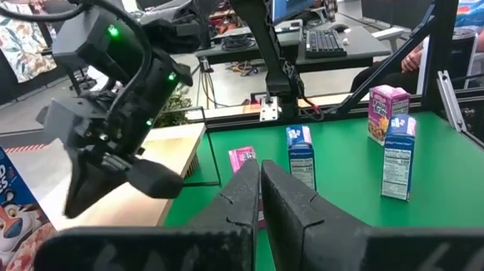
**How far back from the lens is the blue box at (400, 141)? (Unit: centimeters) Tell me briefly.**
About 40.5 cm from the camera.

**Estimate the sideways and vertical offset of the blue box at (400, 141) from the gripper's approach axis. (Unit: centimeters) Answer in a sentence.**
Shift 23.9 cm to the right and 10.8 cm down.

